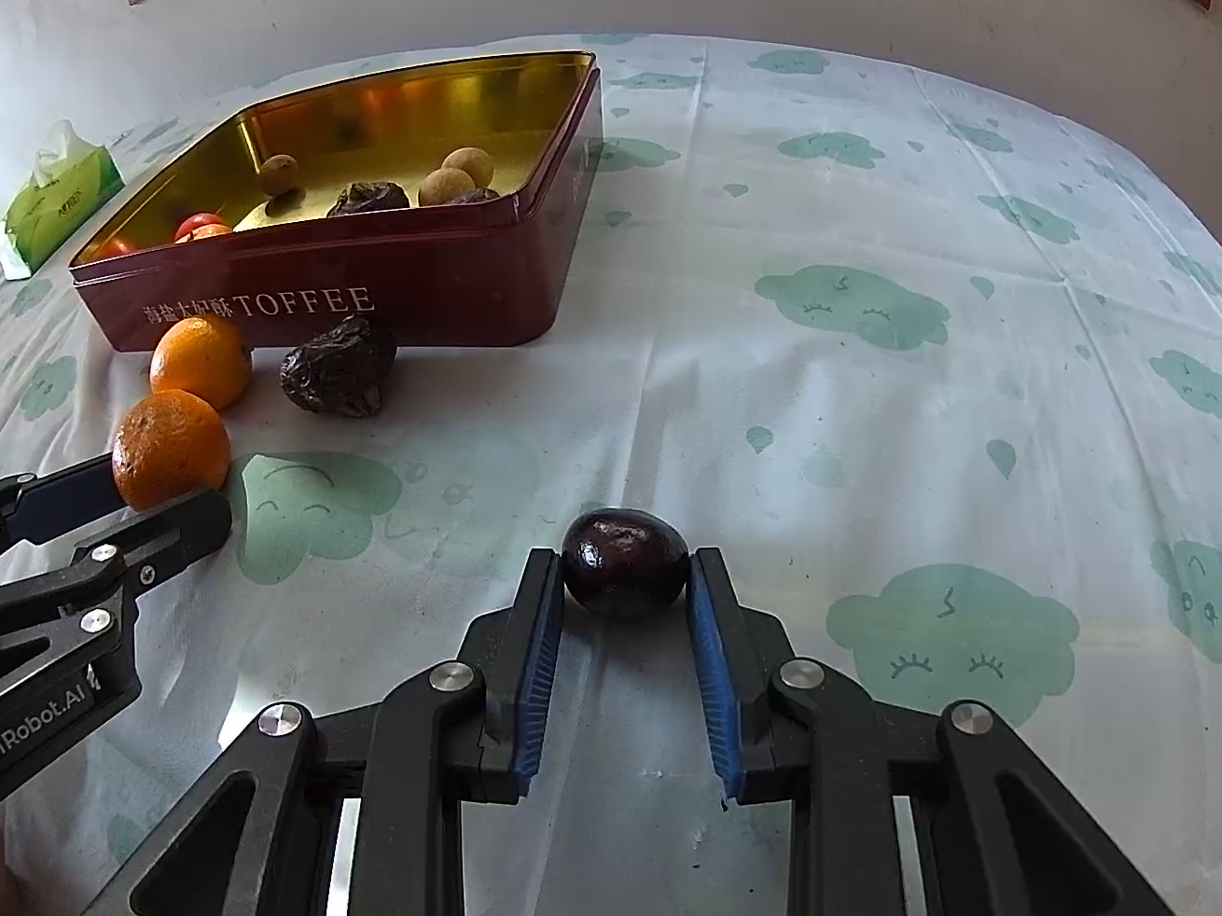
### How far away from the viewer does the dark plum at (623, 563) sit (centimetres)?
~11.2 centimetres

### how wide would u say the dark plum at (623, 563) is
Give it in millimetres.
~26 millimetres

